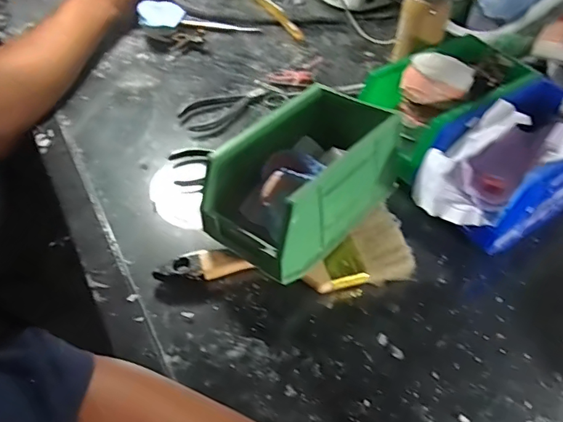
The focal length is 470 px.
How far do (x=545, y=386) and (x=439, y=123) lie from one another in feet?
0.770

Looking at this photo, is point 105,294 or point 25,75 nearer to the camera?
point 105,294

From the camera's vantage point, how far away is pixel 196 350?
37.4 cm

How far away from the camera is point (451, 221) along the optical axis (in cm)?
40.3

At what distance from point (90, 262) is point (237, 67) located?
0.340 meters

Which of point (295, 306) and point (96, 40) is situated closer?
point (295, 306)

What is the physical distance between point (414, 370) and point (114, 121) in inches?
17.00

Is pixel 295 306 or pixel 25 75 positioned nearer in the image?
pixel 295 306

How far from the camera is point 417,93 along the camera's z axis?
457 millimetres

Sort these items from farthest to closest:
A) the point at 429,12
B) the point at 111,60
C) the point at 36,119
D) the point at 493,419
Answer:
the point at 111,60, the point at 36,119, the point at 429,12, the point at 493,419

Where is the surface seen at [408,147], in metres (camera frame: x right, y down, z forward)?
(0.128, -0.063, 0.470)

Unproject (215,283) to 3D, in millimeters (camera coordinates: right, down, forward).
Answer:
(-58, 65, 416)

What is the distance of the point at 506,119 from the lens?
420 mm

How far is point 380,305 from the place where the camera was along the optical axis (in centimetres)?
40.2

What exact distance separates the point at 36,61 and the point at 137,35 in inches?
6.71

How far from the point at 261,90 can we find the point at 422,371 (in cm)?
38.3

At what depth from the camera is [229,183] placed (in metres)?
0.406

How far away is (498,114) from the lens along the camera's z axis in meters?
0.425

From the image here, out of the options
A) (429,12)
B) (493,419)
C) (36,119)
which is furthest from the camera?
(36,119)

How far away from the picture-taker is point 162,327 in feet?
1.270

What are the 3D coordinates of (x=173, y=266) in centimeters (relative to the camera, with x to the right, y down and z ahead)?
(-9.5, 4.9, 41.3)

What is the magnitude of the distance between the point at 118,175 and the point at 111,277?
0.130m

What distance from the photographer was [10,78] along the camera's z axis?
1.703 feet
